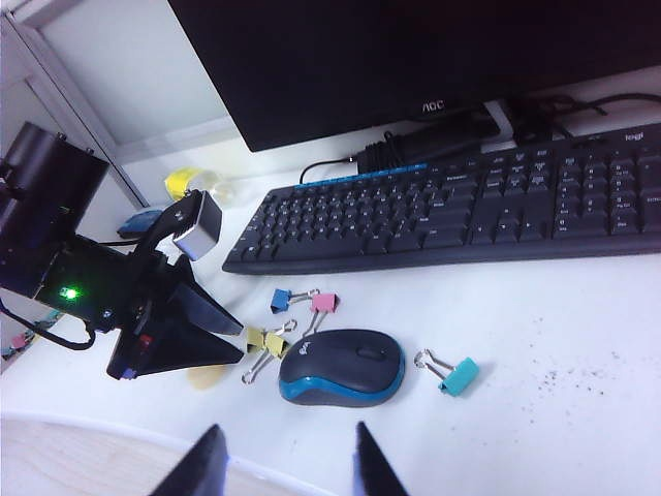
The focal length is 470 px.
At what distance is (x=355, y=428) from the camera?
321 millimetres

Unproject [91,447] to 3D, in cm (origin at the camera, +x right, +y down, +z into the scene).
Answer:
(-26.3, 21.6, 50.7)

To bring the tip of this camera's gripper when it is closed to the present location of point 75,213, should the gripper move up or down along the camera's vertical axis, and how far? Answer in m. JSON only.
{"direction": "up", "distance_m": 0.061}

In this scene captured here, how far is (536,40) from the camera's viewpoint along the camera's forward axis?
0.396 meters

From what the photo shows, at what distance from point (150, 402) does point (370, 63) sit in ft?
1.276

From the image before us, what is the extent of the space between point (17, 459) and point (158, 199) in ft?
1.814

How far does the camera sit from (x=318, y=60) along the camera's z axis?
1.631 feet

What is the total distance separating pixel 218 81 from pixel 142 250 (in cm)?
30.8

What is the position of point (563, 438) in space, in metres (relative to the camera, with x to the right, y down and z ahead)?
(0.125, 0.106, 0.261)

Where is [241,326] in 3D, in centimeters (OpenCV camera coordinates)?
(-8.8, 7.3, 43.3)

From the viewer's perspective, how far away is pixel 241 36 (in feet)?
1.706

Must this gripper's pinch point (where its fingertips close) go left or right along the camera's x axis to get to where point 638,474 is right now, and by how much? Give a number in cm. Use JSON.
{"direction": "right", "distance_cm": 15.9}

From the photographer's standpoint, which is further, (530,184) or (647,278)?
(530,184)

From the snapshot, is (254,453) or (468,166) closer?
(254,453)

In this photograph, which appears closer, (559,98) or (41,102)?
(559,98)

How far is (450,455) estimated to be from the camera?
0.279 m

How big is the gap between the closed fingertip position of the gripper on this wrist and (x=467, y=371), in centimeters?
23.5

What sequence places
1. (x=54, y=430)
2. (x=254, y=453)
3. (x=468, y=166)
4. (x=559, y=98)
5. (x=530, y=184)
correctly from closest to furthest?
1. (x=254, y=453)
2. (x=530, y=184)
3. (x=468, y=166)
4. (x=559, y=98)
5. (x=54, y=430)

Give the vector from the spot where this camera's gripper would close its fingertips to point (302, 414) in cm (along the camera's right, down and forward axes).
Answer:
(-1.7, 8.8, 25.4)

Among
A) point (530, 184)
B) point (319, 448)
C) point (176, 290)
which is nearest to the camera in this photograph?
point (319, 448)

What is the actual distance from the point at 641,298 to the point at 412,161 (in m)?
0.298

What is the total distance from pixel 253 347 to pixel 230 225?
0.287 metres

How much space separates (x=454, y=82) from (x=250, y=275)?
0.300 meters

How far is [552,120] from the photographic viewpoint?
1.703 ft

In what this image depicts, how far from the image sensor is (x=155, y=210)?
960 millimetres

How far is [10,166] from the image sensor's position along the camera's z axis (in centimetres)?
31.1

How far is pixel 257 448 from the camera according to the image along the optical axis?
13.47 inches
